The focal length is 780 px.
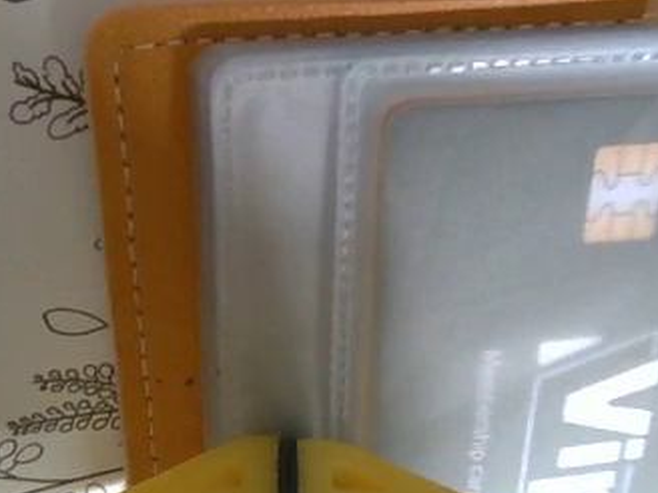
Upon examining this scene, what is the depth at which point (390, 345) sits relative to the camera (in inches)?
3.46

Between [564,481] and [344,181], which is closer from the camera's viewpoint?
[344,181]

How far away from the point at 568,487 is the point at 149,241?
0.201 ft

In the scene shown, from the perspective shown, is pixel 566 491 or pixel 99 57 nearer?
pixel 99 57

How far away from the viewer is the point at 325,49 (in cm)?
7.4

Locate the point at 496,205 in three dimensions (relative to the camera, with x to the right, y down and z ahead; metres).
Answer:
(0.017, -0.004, 0.083)

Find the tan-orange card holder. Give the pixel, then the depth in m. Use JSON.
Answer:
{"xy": [147, 231], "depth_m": 0.081}

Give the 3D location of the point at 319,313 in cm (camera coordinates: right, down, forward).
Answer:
(-0.1, 0.7, 8.5)

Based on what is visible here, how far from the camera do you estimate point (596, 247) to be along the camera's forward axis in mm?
88

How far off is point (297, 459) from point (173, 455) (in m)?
0.019

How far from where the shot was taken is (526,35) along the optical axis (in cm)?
7.8

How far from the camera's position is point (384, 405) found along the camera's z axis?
0.299 ft

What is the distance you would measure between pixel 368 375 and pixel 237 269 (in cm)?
2.0

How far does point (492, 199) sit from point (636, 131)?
1.7 centimetres

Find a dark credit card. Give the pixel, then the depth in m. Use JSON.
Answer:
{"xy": [526, 291], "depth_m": 0.089}

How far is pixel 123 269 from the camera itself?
0.275ft

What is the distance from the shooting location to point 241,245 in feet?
0.263

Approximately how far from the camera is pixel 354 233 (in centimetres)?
8.1
